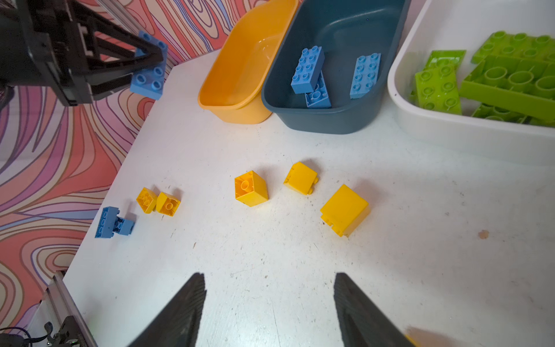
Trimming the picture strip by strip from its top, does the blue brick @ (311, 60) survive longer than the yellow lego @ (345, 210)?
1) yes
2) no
2
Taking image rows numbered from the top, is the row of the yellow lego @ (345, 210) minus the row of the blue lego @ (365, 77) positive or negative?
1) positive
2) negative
1
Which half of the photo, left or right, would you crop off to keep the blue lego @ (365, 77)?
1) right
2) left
2
